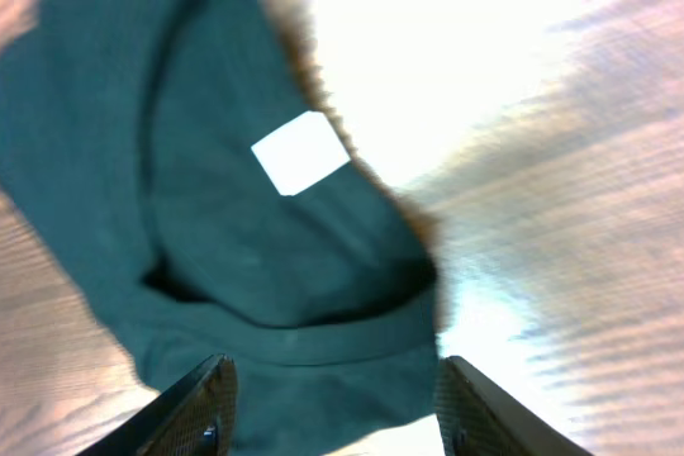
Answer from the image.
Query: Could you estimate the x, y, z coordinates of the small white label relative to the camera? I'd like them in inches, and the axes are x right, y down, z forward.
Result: [-0.7, -1.5, 8.2]
